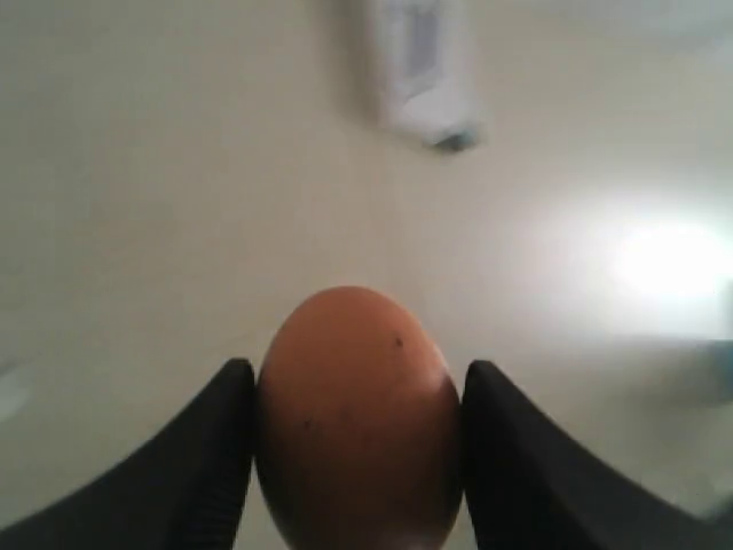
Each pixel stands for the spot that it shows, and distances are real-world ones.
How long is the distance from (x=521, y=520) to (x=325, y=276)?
1.298ft

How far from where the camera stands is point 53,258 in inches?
13.81

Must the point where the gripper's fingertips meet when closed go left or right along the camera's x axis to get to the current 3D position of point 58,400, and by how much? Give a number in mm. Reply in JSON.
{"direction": "left", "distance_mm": 180}

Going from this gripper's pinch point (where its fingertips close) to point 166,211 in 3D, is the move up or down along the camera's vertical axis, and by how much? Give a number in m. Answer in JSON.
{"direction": "up", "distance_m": 0.060}

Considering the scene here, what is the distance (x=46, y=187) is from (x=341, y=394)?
331mm

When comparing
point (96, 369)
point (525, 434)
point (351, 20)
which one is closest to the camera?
point (525, 434)

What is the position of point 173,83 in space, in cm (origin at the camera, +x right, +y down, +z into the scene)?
(-14.5, -12.8, 43.1)

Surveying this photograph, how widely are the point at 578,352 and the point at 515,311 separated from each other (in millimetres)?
91

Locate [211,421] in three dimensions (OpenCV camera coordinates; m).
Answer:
(-0.024, 0.027, 0.090)

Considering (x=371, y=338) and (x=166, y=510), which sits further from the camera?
(x=371, y=338)

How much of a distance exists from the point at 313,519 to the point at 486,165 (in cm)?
50.6

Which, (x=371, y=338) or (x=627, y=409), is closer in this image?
(x=371, y=338)

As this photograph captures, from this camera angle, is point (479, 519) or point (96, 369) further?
point (96, 369)

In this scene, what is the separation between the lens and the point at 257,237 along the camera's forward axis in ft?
1.461

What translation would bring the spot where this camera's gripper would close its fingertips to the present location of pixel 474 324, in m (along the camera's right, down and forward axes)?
(0.107, 0.039, 0.426)

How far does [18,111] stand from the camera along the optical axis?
1.175 ft

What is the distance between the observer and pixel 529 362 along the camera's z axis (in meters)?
0.559

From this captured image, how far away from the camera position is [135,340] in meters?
0.371

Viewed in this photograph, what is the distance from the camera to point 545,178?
0.620 meters

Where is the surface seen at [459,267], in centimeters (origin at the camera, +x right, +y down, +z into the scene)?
(9.4, 1.6, 55.8)

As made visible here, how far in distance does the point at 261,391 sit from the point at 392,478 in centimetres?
3.0

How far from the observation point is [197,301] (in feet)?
1.322

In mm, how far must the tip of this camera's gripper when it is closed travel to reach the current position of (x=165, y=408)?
294

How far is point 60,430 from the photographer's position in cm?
33.4

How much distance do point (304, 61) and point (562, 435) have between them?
1.539ft

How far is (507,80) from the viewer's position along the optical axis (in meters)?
0.606

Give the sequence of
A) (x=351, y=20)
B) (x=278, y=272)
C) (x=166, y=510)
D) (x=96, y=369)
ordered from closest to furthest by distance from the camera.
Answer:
(x=166, y=510) → (x=96, y=369) → (x=278, y=272) → (x=351, y=20)
